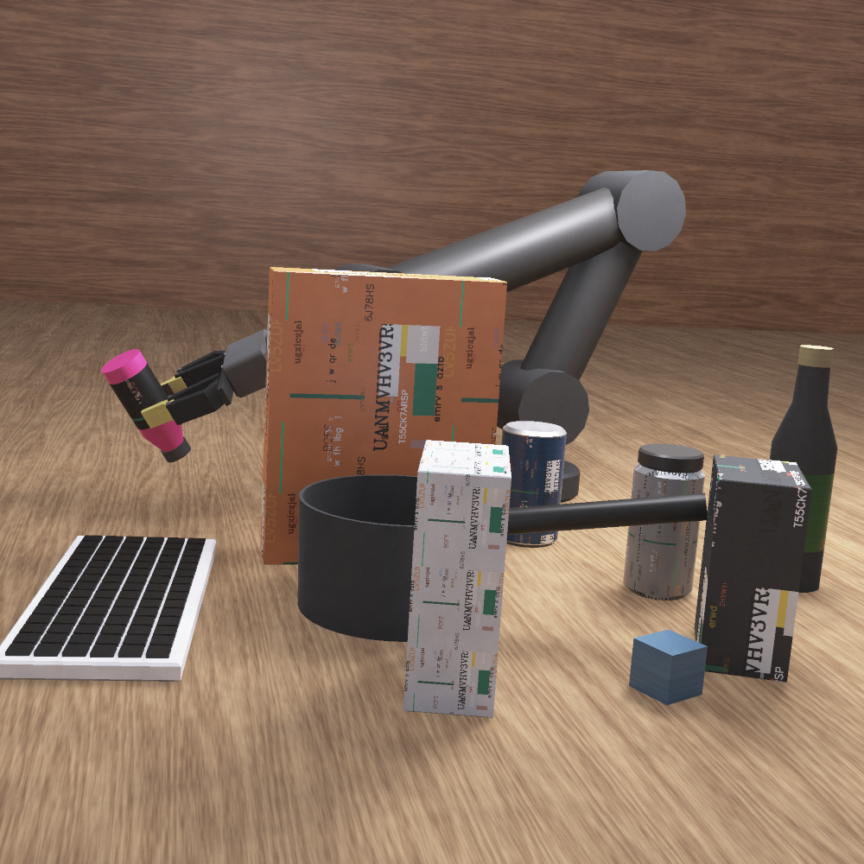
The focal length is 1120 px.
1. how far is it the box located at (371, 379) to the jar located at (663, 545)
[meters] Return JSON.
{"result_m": 0.31}
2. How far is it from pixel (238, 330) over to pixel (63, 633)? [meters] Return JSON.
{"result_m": 2.17}
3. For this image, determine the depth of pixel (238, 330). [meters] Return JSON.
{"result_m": 2.94}
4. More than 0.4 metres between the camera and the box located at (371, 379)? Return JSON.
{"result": true}
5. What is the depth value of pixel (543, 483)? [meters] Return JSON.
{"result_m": 1.14}
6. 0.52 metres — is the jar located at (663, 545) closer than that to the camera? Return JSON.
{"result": false}
